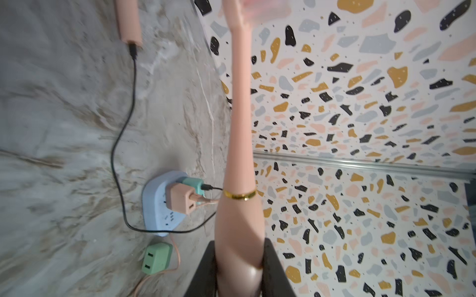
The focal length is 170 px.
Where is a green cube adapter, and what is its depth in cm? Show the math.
Pixel: (157, 255)
Edges: (144, 255), (169, 261)
Size in pixels = √((169 - 144)² + (261 - 255)²) = 26 px
True size ≈ 4.9 cm
Depth = focal length × true size / size in pixels = 170 × 4.9 / 26 = 32.0 cm
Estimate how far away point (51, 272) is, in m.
0.175
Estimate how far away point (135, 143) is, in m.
0.257
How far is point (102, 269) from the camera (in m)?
0.226
